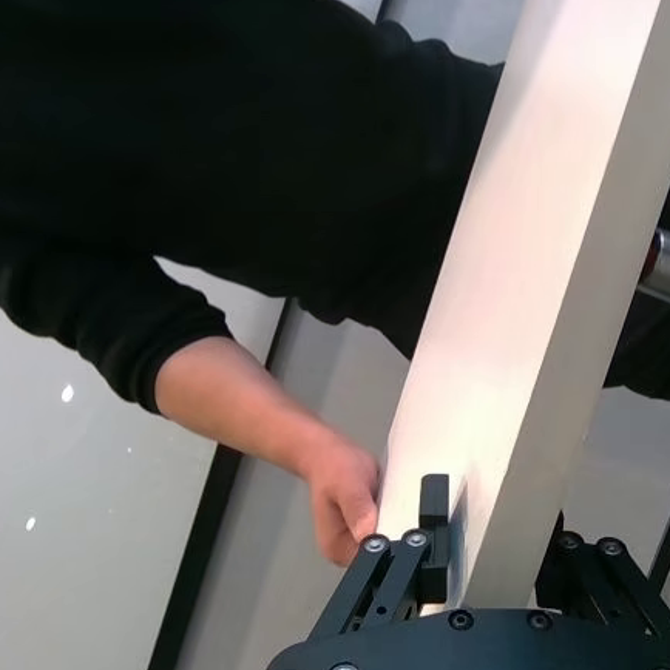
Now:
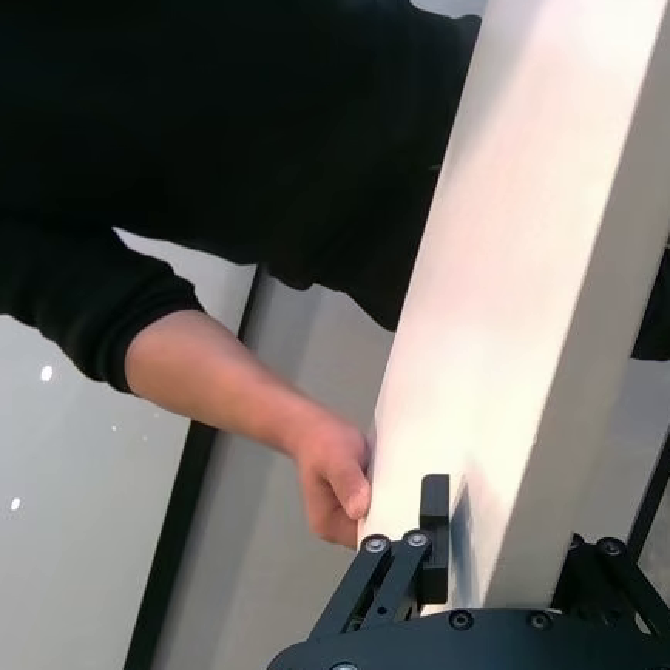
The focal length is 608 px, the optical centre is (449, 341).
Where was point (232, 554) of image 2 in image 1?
[251, 583]
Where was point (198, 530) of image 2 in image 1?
[219, 558]
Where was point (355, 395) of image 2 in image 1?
[378, 427]
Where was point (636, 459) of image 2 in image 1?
[657, 497]
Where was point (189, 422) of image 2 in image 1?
[214, 445]
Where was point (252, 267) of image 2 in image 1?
[281, 301]
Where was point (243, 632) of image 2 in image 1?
[259, 662]
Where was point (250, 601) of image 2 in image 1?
[268, 631]
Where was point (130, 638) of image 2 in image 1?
[147, 665]
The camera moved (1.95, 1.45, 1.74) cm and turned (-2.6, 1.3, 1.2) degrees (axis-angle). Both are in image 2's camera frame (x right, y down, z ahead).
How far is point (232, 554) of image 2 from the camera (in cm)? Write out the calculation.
Same point in image 1: (251, 583)
Lens distortion: small
Without the rotation = (251, 583) rotated by (2.6, -1.3, -1.2) degrees = (244, 557)
Parallax in x = 244 − 232 = 12 px
Pixels from centre = 244 − 449 = -205 px
Depth = (focal length × move right − pixels from centre × move ahead) / parallax = (608 × 1.95 − (-205) × 1.74) / 12 = (1185.6 − (-356.7)) / 12 = 1542.3 / 12 = 128.5 cm
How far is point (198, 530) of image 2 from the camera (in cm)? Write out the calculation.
Same point in image 1: (219, 558)
Lens distortion: small
Without the rotation = (219, 558) rotated by (2.6, -1.3, -1.2) degrees = (211, 534)
Parallax in x = 211 − 198 = 13 px
Pixels from centre = 211 − 449 = -238 px
Depth = (focal length × move right − pixels from centre × move ahead) / parallax = (608 × 1.95 − (-238) × 1.74) / 13 = (1185.6 − (-414.12)) / 13 = 1599.72 / 13 = 123.1 cm
